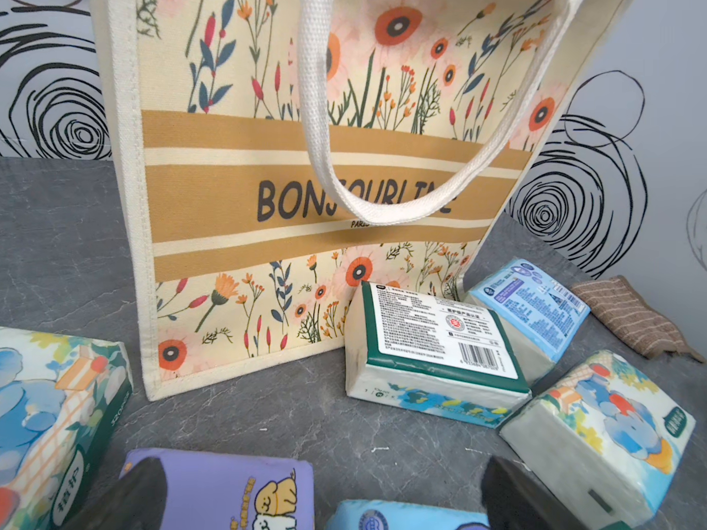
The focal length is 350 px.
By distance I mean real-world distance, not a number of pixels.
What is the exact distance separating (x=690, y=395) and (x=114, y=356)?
0.619 meters

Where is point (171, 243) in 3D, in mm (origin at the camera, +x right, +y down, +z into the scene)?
(-113, -12, 206)

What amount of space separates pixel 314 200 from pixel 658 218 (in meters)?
0.615

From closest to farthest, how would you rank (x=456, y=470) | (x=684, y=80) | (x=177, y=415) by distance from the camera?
(x=177, y=415)
(x=456, y=470)
(x=684, y=80)

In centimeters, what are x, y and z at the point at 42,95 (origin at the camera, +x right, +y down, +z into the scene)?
(-39.3, -20.0, 41.0)

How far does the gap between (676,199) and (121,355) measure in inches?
29.83

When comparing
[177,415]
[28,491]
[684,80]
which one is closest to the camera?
[28,491]

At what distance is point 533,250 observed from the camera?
642mm

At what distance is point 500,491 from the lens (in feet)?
0.289

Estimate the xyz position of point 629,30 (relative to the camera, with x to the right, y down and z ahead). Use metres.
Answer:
(0.446, -0.356, 0.611)

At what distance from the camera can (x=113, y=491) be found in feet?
0.238

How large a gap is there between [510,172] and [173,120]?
12.15 inches

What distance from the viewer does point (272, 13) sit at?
188 millimetres

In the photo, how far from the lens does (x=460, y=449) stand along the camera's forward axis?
0.294m

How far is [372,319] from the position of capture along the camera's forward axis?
28.6 centimetres

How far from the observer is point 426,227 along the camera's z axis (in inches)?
14.15

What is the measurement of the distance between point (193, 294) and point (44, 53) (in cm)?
39.9

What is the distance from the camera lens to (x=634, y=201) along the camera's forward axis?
62.3 centimetres

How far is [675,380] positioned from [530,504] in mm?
547

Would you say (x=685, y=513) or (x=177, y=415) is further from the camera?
(x=685, y=513)

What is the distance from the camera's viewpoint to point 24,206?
0.340m

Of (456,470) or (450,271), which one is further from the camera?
(450,271)

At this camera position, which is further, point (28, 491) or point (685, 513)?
point (685, 513)
